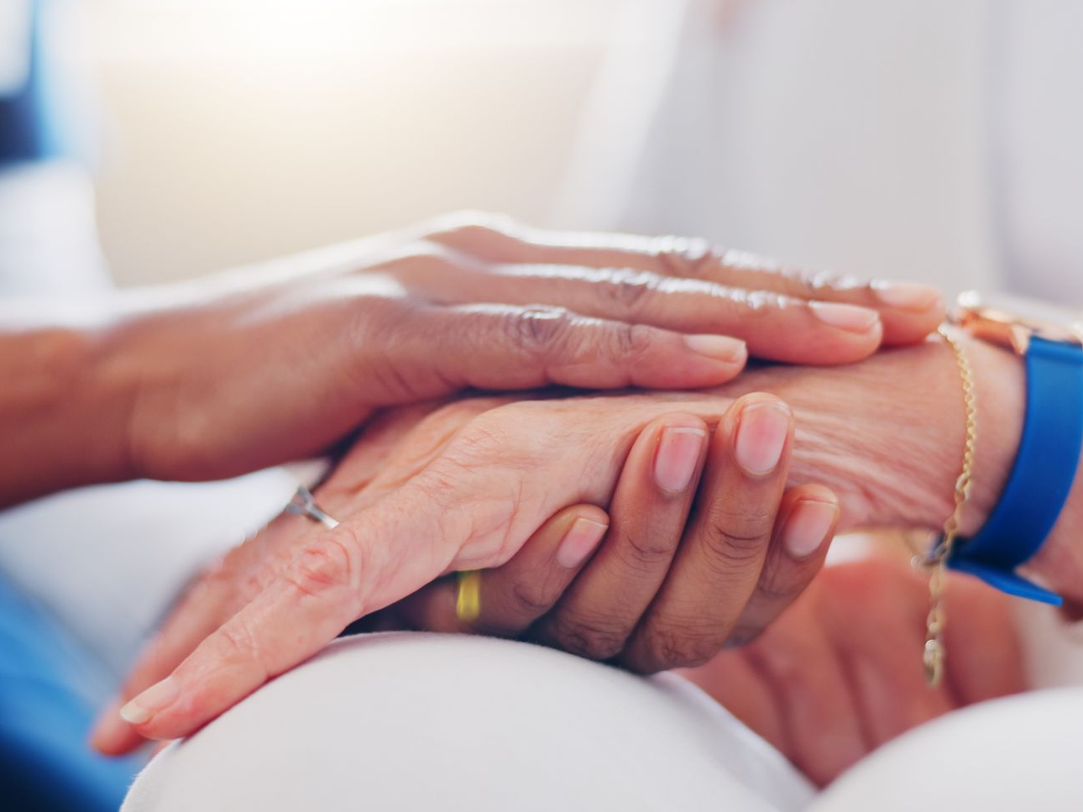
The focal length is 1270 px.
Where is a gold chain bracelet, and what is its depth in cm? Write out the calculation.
Pixel: (951, 526)
Edges: (931, 687), (957, 339)
Span in pixels = √((957 − 931)² + (687 − 339)²) = 349 px
Physical span ≈ 7.5 cm
Depth = focal length × physical span ÷ span in pixels = 1270 × 7.5 ÷ 349 = 27.3 cm
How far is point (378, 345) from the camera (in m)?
0.274
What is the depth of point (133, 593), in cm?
38.9
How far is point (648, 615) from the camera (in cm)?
24.8
